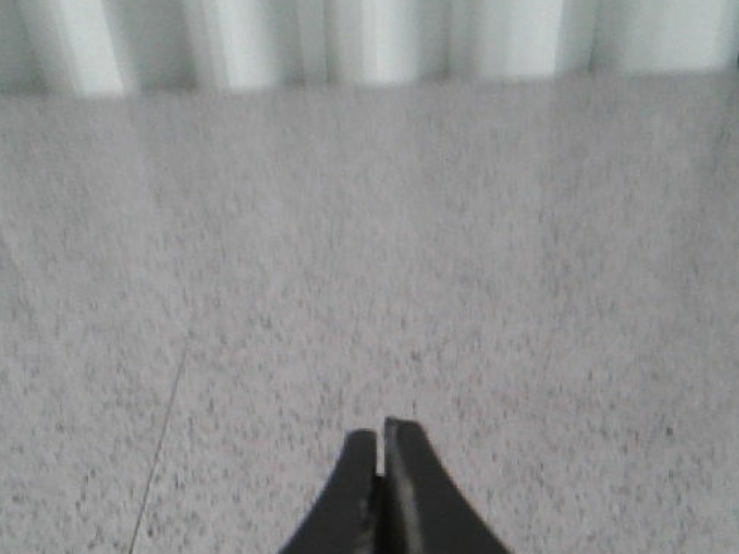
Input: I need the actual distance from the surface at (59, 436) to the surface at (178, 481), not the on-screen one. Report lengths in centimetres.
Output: They're about 6.8 cm apart.
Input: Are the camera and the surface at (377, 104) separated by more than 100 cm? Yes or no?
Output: no
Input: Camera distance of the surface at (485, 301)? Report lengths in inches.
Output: Roughly 16.5 in.
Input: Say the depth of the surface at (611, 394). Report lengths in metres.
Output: Roughly 0.359 m from the viewpoint.
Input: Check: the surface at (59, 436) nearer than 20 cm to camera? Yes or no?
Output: no
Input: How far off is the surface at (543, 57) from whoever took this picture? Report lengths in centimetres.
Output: I'd estimate 66.3 cm.
